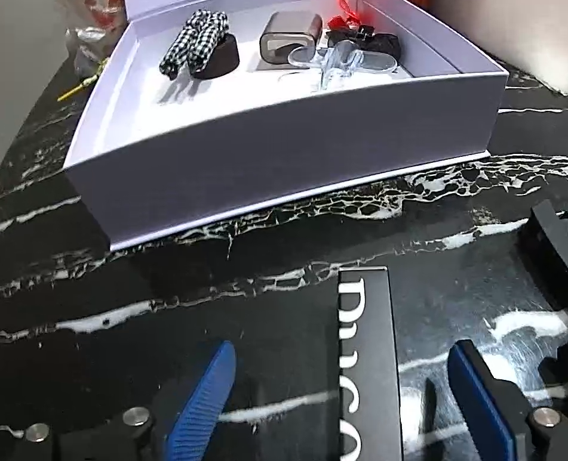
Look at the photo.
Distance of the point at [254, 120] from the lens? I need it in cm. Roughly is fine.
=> 15 centimeters, roughly.
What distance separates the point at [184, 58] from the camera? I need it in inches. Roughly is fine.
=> The point at [184, 58] sits about 10 inches away.
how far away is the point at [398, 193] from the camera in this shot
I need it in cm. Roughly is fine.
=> It's 19 centimeters away.
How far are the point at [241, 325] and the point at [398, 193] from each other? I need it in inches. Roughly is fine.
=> They're about 4 inches apart.
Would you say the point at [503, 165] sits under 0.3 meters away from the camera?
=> yes
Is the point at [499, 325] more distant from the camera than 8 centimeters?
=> yes
